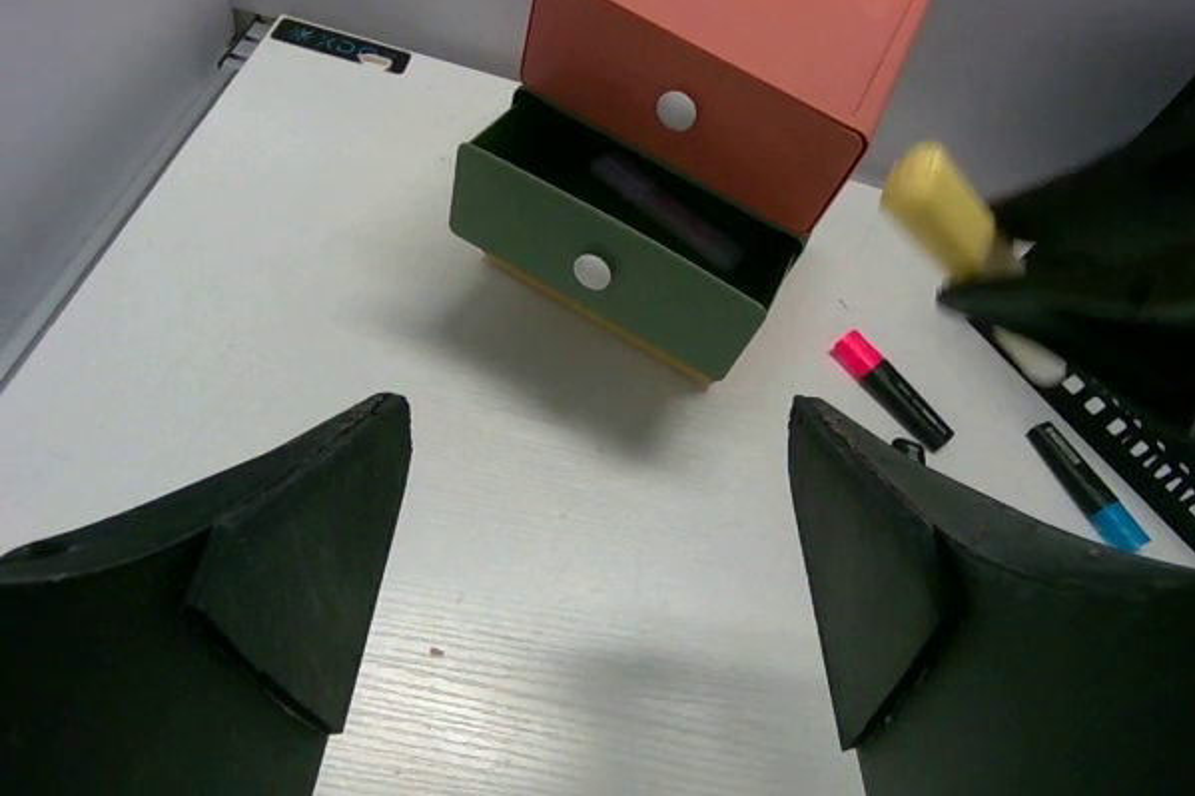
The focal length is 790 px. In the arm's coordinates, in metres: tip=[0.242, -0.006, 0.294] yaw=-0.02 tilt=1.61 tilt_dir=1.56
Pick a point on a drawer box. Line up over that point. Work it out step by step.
Drawer box: at (729, 42)
Spot straight below the gripper: (427, 759)
Gap right in the image ≈ 0.078 m
Gap up in the image ≈ 0.284 m
Image right, in the arm's axes = (cos(yaw), sin(yaw)) = (cos(-0.02), sin(-0.02)) = (1.000, -0.020)
Image up, in the arm's axes = (-sin(yaw), cos(yaw)) = (0.020, 1.000)
Move = gap right * image right + gap up * image up = 0.078 * (1.000, -0.020) + 0.284 * (0.020, 1.000) = (0.084, 0.282) m
Target = tip + move = (0.242, -0.006) + (0.084, 0.282) = (0.326, 0.276) m
Distance to move = sqrt(0.084^2 + 0.282^2) = 0.294 m
Lined up before the move (within 0.02 m)? 0.294 >= 0.02, so no
